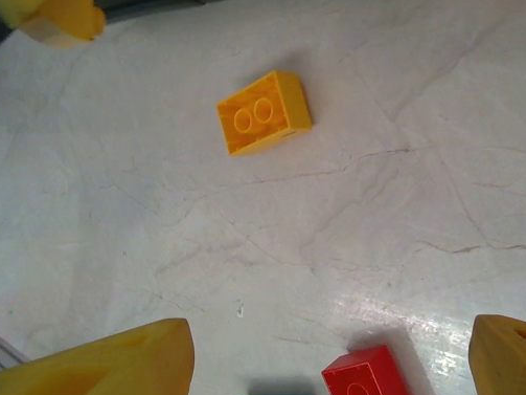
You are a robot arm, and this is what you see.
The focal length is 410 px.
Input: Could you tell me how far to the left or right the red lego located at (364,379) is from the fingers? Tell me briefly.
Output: Around 18 mm to the right.
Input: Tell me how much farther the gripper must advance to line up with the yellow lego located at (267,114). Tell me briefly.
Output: The yellow lego located at (267,114) is 148 mm ahead.
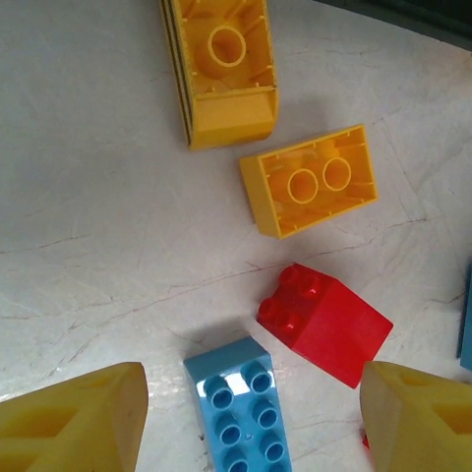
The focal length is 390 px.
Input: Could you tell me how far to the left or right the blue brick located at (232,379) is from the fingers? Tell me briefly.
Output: Around 7 mm to the left.
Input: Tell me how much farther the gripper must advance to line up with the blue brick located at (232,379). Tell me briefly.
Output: The blue brick located at (232,379) is 41 mm ahead.
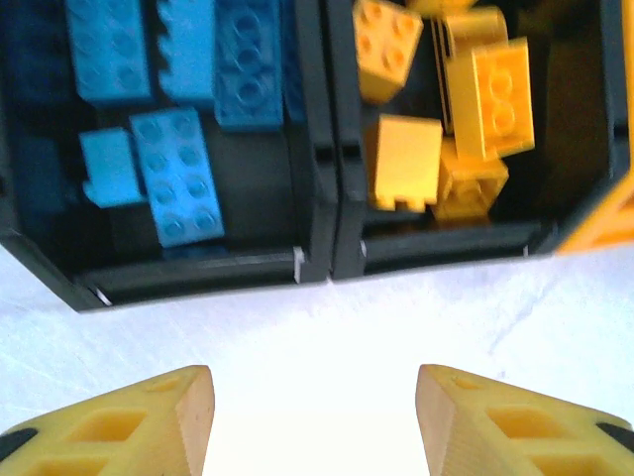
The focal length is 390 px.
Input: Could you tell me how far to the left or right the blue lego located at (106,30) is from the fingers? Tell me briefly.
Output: Around 98 mm to the left.
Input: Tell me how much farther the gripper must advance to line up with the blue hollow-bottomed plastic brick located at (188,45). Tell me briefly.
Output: The blue hollow-bottomed plastic brick located at (188,45) is 127 mm ahead.
